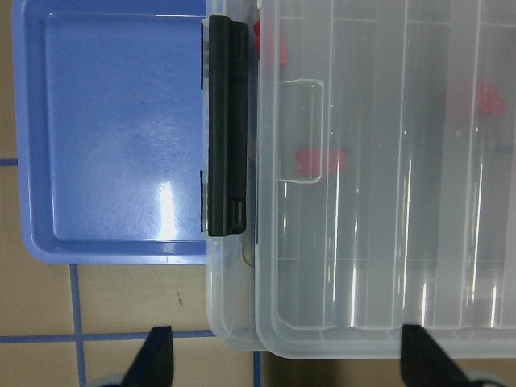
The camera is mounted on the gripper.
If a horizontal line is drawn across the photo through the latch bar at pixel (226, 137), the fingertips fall below it.
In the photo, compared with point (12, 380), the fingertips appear higher.
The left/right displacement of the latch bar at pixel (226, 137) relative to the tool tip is 4.0 centimeters left.
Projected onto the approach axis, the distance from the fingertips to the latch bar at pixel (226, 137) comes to 15.7 centimeters.
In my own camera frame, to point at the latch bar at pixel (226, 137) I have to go up.
